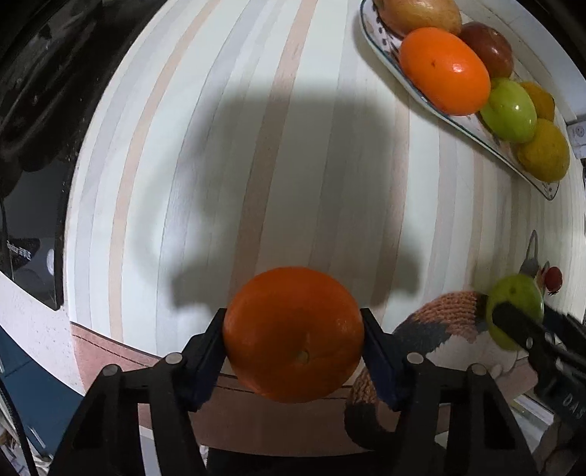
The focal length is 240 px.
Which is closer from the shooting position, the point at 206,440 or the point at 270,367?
the point at 270,367

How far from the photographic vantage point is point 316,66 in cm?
12.8

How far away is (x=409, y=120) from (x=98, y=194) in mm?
218

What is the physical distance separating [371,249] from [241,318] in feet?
0.276

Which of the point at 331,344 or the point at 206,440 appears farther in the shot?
the point at 206,440

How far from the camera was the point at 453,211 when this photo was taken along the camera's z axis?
138 millimetres

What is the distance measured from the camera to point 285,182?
0.127 metres

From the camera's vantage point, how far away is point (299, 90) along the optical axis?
12.7cm

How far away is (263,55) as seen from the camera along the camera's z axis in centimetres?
12.4

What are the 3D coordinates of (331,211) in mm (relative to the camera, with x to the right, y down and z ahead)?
(21, -15, 129)

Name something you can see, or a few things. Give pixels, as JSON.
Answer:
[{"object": "apple", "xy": [523, 296]}, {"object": "black gas stove", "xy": [28, 105]}]

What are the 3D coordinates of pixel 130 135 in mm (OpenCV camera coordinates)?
(-107, -70, 117)

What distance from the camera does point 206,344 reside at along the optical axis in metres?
0.082

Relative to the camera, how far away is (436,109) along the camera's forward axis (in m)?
0.106

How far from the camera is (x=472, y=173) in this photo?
0.139 m

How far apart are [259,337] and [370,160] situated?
4.51 inches

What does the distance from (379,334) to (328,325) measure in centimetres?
2.4

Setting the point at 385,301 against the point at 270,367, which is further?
the point at 385,301
